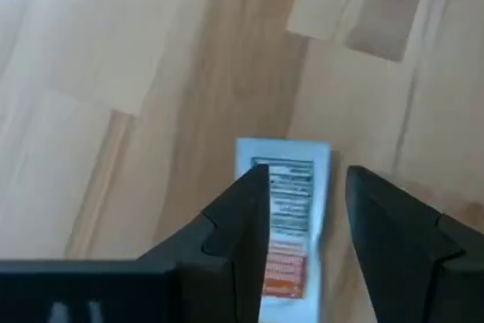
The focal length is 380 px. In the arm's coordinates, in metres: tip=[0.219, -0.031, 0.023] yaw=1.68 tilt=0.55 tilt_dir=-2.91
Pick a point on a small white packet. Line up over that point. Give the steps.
Small white packet: pixel (297, 159)
Where the gripper would land: (312, 188)
Gap right in the picture ~ -0.006 m
Gap up in the picture ~ 0.010 m
Picture right, in the arm's axes = (cos(yaw), sin(yaw)) = (cos(1.68), sin(1.68)) = (-0.109, 0.994)
Picture up, in the arm's axes = (-sin(yaw), cos(yaw)) = (-0.994, -0.109)
Move = gap right * picture right + gap up * picture up = -0.006 * (-0.109, 0.994) + 0.010 * (-0.994, -0.109) = (-0.009, -0.007) m
Goal = tip + move = (0.219, -0.031) + (-0.009, -0.007) = (0.210, -0.038) m
Distance to move = sqrt((-0.009)**2 + (-0.007)**2) = 0.011 m
Lined up to begin with (within 0.02 m)? 0.011 < 0.02, so yes
